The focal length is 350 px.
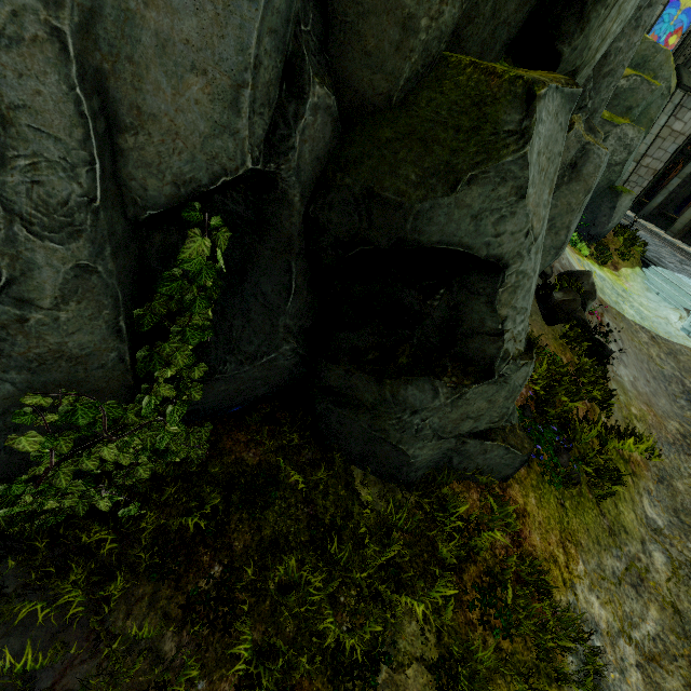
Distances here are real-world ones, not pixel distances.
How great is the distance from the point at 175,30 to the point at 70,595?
4411 mm

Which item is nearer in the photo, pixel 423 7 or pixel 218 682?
pixel 423 7

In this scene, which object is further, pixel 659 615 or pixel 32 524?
pixel 659 615

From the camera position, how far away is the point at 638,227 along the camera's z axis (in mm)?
21203

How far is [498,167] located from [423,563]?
4224 millimetres

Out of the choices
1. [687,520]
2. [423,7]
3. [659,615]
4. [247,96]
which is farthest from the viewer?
[687,520]

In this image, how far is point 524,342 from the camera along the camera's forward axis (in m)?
3.91

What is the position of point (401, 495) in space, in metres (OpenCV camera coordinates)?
(0.69, 1.85, 4.27)

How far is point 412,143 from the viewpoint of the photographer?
9.15ft

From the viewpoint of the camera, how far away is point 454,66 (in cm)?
279

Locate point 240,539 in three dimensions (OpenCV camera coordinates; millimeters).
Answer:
(-1220, 2246, 4004)

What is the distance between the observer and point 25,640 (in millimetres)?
2951

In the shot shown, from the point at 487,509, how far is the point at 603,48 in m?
6.17

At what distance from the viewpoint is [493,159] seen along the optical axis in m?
2.59

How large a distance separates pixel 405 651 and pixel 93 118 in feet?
16.7

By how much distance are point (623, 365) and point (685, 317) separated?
6.63m

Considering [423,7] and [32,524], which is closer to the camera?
[423,7]

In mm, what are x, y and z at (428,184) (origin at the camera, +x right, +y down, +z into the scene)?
(652, -1274, 2727)

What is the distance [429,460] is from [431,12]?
14.2 feet

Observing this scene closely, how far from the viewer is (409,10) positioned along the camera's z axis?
2508 millimetres

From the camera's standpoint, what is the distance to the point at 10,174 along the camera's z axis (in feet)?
6.14

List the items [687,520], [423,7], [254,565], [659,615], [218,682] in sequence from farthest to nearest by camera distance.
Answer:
[687,520]
[659,615]
[254,565]
[218,682]
[423,7]

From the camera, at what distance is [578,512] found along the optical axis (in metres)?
5.53
